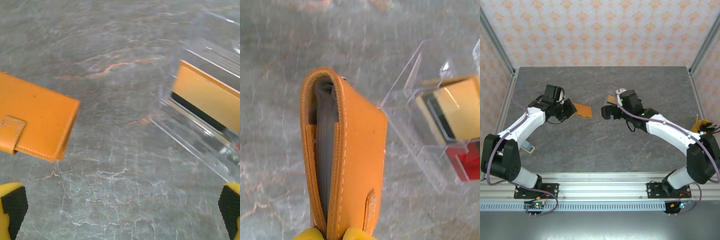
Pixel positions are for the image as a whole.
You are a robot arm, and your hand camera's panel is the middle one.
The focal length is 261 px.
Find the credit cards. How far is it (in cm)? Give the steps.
Pixel: (321, 153)
Opposite edges: (326, 79), (328, 206)
Size in pixels = √((328 - 326)² + (206 - 79)²) = 127 px
True size ≈ 4.3 cm
Depth = focal length · true size / size in pixels = 261 · 4.3 / 127 = 8.8 cm
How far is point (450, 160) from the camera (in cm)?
33.7
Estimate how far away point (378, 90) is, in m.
0.271
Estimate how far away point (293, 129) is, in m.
0.219
